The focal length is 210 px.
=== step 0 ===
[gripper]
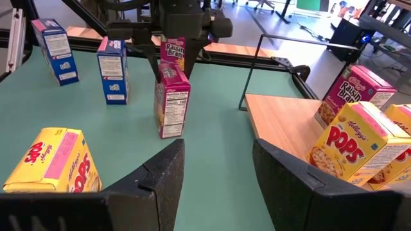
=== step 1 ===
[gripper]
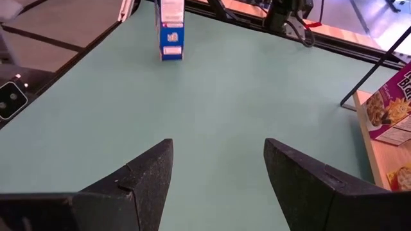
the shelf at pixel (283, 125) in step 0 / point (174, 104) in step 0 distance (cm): 21.7
